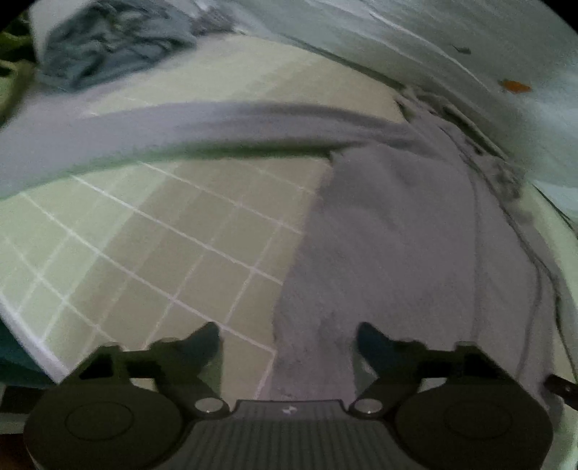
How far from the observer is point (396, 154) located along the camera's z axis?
28.2cm

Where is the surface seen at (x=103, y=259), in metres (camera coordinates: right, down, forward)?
(-0.146, 0.005, 0.173)

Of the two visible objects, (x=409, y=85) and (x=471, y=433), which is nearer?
(x=471, y=433)

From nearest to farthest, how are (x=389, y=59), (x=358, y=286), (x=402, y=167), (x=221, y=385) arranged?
(x=221, y=385)
(x=358, y=286)
(x=402, y=167)
(x=389, y=59)

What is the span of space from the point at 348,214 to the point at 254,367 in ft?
0.492

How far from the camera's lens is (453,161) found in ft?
1.022

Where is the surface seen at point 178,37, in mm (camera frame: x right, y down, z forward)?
(-206, -393, 340)

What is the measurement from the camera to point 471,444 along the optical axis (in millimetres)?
36

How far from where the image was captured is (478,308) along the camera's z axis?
0.211m

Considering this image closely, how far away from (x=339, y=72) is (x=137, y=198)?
0.417 m

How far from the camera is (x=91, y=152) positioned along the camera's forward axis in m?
0.214

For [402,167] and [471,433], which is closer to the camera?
[471,433]

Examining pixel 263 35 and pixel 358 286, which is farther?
pixel 263 35

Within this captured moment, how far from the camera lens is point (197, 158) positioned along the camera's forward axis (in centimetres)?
23.8

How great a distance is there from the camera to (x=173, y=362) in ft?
0.250

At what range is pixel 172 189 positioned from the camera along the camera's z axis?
8.49 inches

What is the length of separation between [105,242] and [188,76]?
0.287 meters

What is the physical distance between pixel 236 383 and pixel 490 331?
0.236 metres

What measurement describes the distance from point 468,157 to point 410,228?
0.219m

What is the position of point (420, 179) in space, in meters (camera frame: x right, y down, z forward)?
(0.146, -0.082, 0.270)

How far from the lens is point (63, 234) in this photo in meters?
0.172

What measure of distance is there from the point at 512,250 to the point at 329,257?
25.6cm

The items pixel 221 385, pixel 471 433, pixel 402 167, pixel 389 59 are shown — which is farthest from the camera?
pixel 389 59
